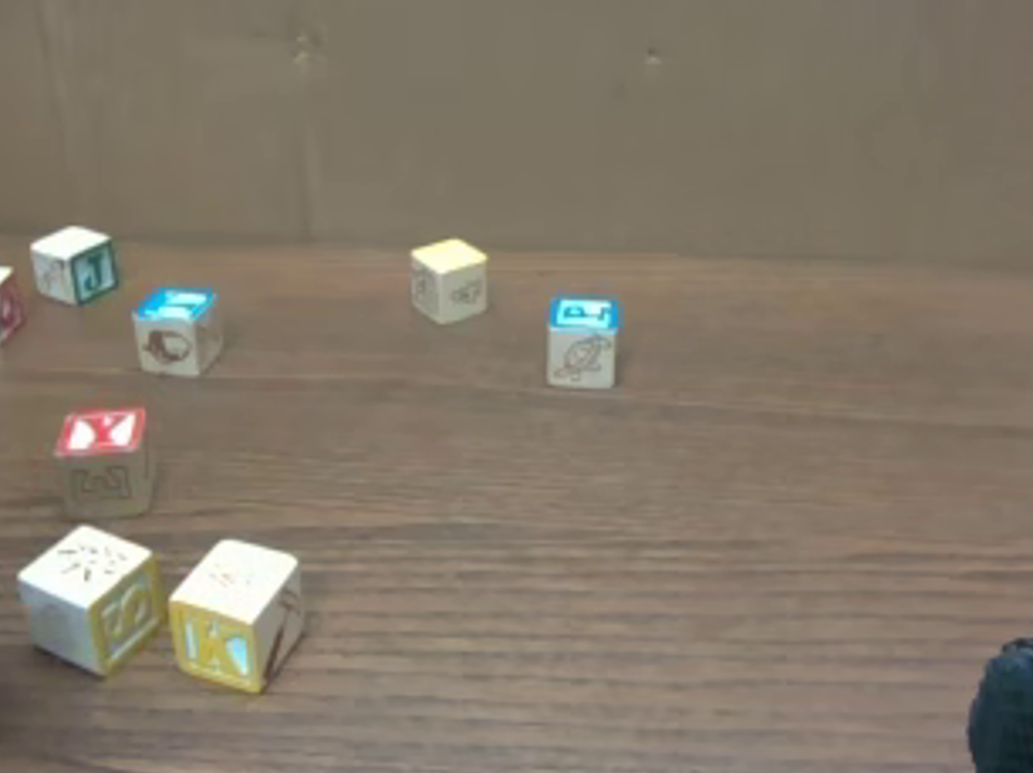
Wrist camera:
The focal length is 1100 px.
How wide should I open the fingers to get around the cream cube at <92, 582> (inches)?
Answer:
Approximately 1.8 inches
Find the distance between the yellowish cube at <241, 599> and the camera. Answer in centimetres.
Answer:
Approximately 32.7 centimetres
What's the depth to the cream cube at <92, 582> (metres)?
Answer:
Approximately 0.335 metres
